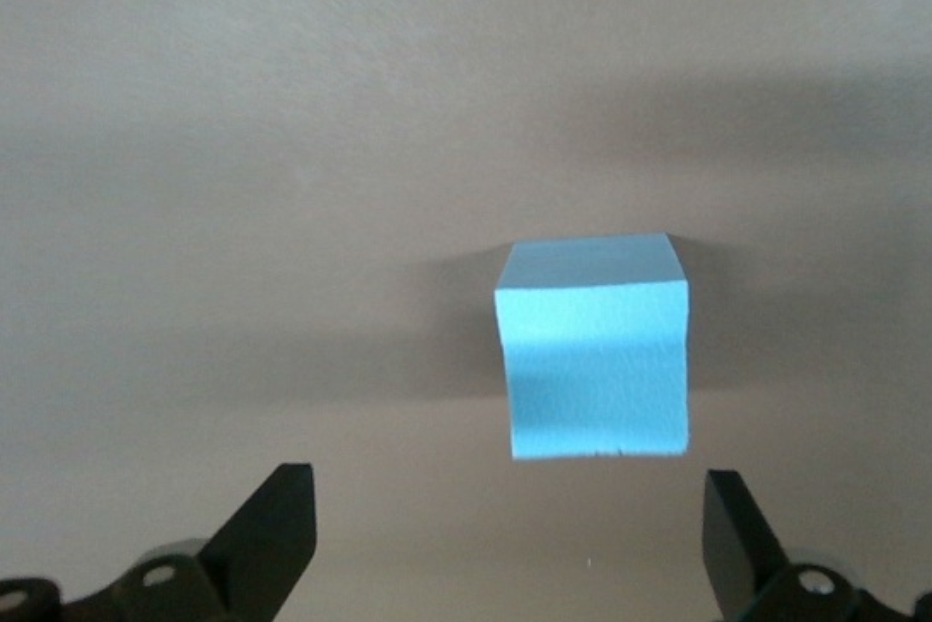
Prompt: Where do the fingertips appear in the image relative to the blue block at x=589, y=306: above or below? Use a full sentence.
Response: In the image, the fingertips are below the blue block at x=589, y=306.

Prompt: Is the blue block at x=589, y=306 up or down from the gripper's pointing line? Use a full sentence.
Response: To aim directly at the blue block at x=589, y=306, the end effector must shift, in its own frame, up.

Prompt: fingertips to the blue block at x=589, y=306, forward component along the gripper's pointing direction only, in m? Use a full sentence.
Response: The approach depth from the fingertips to the blue block at x=589, y=306 is about 0.033 m.

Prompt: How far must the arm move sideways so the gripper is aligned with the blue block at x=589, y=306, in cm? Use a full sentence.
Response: To be in line with the blue block at x=589, y=306, the fingertips should slide 2.1 cm right.

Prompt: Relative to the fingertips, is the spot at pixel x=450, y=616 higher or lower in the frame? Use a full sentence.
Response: The spot at pixel x=450, y=616 is lower in the frame.

